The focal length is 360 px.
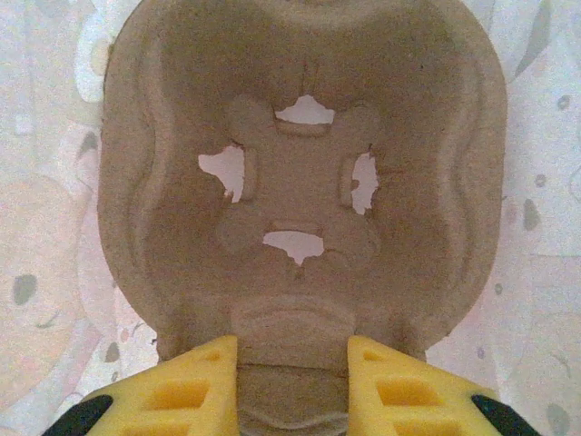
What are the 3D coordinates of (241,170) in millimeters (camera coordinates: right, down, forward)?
(-18, -18, 128)

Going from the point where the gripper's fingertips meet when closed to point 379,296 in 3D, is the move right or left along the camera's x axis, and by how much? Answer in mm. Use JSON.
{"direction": "right", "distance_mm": 25}

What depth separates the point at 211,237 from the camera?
11.7 cm

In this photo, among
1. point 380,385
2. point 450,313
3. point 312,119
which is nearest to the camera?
point 380,385

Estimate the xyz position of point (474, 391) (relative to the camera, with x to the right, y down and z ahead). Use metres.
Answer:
(0.034, 0.031, 0.065)

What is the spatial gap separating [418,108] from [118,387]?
0.103 meters

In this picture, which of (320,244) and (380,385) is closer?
(380,385)

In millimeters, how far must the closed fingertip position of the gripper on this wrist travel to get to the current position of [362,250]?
46

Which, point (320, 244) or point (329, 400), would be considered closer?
point (329, 400)

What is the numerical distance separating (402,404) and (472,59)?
0.086 metres

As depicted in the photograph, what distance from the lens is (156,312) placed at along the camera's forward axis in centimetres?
9.1

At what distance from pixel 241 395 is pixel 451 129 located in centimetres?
8.6

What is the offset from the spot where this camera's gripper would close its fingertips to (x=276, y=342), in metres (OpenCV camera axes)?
(-0.004, -0.005, -0.004)

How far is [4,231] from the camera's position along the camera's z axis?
0.156 meters

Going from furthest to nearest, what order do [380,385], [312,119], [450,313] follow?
1. [312,119]
2. [450,313]
3. [380,385]

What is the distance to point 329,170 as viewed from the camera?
129mm

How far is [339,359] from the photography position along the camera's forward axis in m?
0.088

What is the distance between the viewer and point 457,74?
9.4 cm

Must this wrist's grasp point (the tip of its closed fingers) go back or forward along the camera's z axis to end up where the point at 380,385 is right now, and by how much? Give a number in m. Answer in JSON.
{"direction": "back", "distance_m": 0.025}

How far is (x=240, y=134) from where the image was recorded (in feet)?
0.408

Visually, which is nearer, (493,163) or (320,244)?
(493,163)

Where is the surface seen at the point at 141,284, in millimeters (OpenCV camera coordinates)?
(-38, 16, 90)

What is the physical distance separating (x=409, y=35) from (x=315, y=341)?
0.283ft

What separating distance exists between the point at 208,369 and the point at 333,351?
0.105 ft

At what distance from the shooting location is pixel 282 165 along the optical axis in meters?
0.128

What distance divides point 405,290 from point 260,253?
0.155 feet

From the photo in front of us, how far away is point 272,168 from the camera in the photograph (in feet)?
0.420
